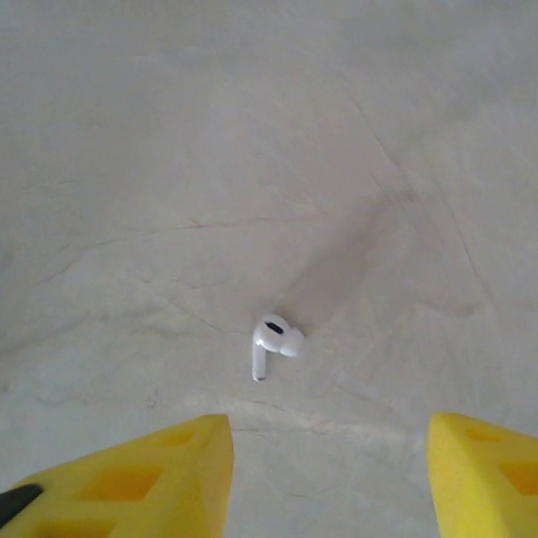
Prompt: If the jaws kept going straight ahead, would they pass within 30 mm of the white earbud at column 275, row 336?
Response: no

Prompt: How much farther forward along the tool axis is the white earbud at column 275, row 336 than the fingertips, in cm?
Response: approximately 9.7 cm

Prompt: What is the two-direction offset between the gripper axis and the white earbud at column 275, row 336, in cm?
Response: left by 2.3 cm, down by 4.2 cm

